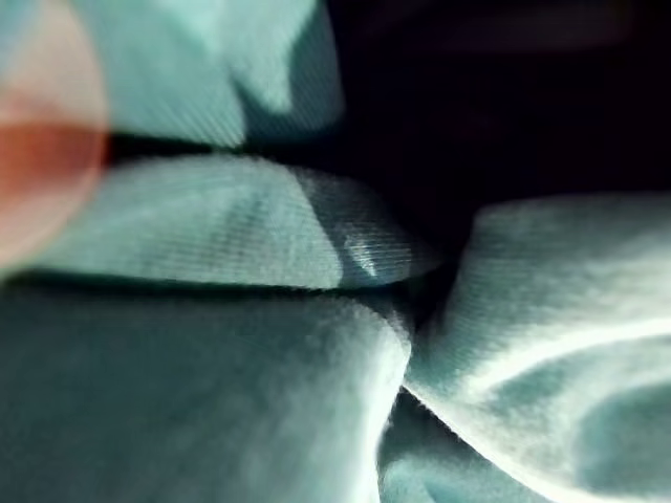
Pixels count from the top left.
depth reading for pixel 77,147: 1.4 inches
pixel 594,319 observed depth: 1.4 inches
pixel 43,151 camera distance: 1.3 inches
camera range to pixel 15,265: 1.3 inches
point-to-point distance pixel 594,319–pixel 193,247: 1.8 inches
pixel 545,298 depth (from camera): 1.4 inches
